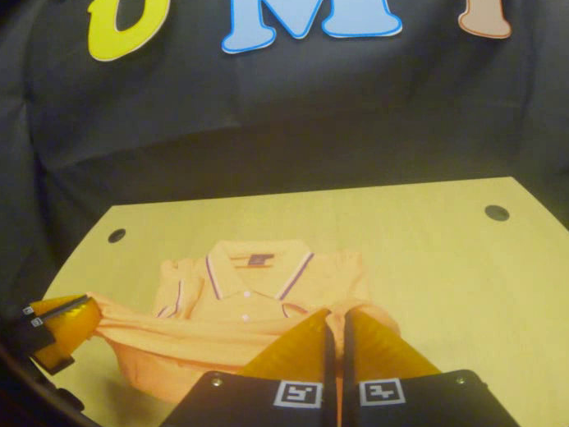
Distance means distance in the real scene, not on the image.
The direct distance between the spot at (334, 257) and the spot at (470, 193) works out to 34.1 cm.
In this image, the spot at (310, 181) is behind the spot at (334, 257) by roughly 18.8 cm.
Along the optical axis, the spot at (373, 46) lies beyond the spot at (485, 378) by 19.6 cm.
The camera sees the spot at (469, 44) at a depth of 31.2 cm.
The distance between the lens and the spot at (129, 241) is 50.6 cm.
